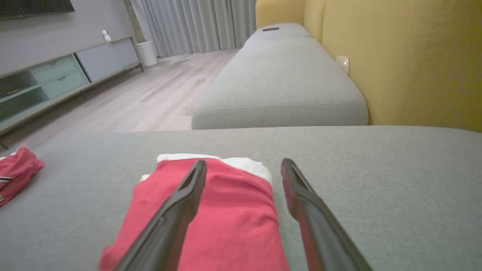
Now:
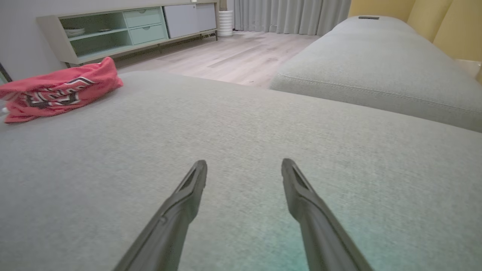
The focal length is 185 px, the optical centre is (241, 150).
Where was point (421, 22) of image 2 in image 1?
[311, 24]
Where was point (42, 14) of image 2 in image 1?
out of view
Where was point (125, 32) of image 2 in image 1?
[39, 89]
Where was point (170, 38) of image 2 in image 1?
[91, 82]
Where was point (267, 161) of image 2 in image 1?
hidden
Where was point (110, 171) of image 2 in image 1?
[48, 258]
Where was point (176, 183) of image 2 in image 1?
[102, 251]
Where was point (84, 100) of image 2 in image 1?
[7, 196]
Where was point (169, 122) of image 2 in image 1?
[91, 197]
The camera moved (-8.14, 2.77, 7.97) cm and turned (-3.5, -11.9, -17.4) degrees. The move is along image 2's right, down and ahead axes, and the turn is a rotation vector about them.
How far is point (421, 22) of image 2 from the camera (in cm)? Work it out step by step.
Same point in image 1: (311, 24)
Lens distortion: too large to triangulate
Depth ~ 125.3 cm
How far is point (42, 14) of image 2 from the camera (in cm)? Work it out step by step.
Same point in image 1: out of view, so can't triangulate
Depth ~ 145.2 cm
